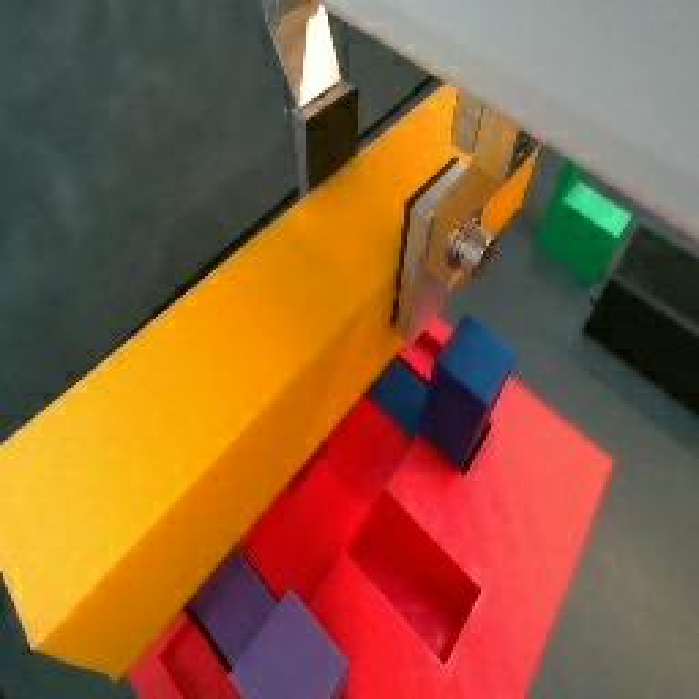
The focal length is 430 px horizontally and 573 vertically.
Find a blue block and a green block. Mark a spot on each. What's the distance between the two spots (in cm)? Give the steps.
Blue block: pixel (471, 369), depth ≈ 20.4 cm
Green block: pixel (580, 230), depth ≈ 36.8 cm
Offset in the image plane ≈ 16.9 cm
Depth offset = 36.8 - 20.4 = 16.4 cm
Total distance = sqrt(offset in the image plane^2 + depth offset^2) = sqrt(16.9^2 + 16.4^2) = 23.5 cm
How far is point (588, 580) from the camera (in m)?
0.266
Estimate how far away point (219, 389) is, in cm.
10.2
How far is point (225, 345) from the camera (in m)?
0.108
